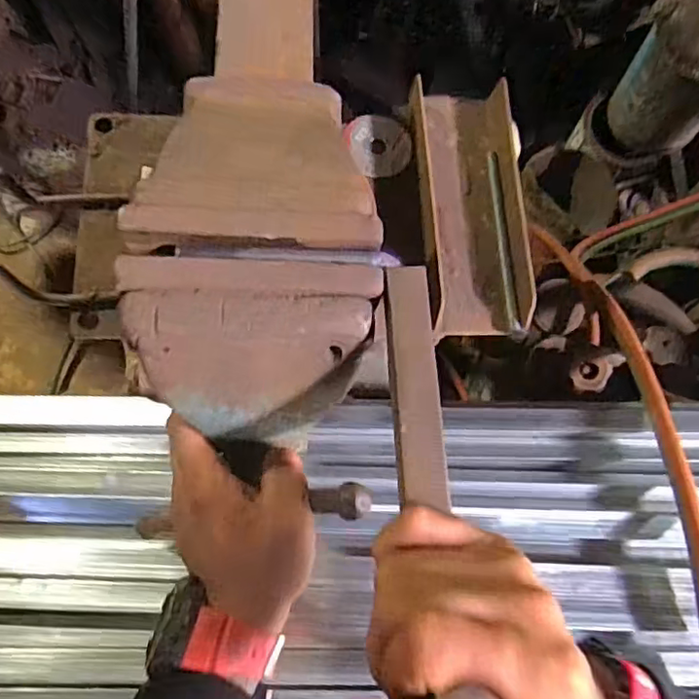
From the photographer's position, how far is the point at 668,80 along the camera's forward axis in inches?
38.22

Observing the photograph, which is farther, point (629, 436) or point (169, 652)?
point (629, 436)

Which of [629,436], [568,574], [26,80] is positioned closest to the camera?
[568,574]

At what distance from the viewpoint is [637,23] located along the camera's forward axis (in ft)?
3.314

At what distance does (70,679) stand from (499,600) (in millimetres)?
472

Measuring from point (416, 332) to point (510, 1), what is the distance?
115.1 centimetres

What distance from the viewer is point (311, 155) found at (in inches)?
12.63

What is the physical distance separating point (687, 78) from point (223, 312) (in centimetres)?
97.8

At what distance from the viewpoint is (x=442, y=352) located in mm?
1031

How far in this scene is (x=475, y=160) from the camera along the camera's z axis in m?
0.553

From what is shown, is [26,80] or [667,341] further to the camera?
[26,80]

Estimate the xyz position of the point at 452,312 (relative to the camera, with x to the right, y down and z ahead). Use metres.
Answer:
(0.085, -0.030, 0.503)

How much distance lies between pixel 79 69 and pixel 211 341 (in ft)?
4.390

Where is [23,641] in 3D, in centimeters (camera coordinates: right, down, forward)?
(-28.0, 25.1, 52.3)

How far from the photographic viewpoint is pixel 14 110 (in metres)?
1.335

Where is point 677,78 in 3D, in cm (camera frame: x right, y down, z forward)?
(51.8, -42.9, 96.2)

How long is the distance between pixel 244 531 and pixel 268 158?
196mm

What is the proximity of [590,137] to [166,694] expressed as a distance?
45.64 inches

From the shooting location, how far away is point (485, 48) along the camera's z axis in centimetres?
124.1

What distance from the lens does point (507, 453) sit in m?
0.580

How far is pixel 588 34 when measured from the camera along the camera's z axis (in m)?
1.079

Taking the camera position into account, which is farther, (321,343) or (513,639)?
(321,343)

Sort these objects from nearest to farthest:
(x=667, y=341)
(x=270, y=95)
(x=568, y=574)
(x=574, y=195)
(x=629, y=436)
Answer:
(x=270, y=95)
(x=568, y=574)
(x=629, y=436)
(x=667, y=341)
(x=574, y=195)
